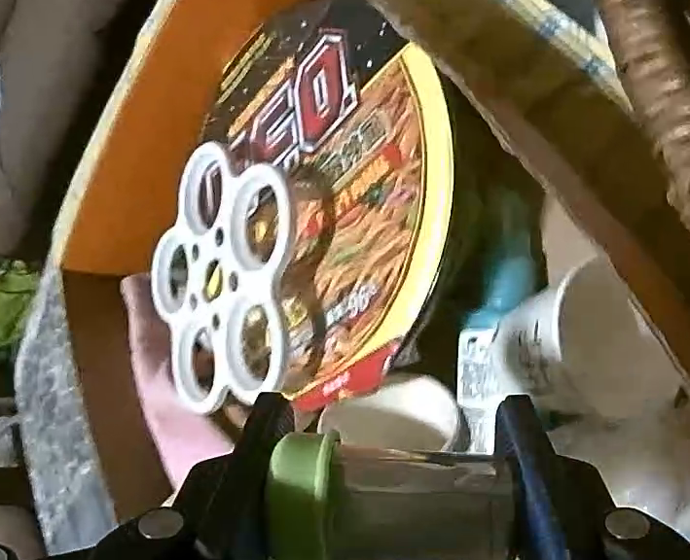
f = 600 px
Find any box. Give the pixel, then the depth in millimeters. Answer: (x=132, y=98), 262 mm
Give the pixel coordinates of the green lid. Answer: (x=304, y=514)
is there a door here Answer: No.
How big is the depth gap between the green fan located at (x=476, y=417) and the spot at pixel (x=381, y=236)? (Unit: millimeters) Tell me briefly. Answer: I can't see the green fan here.
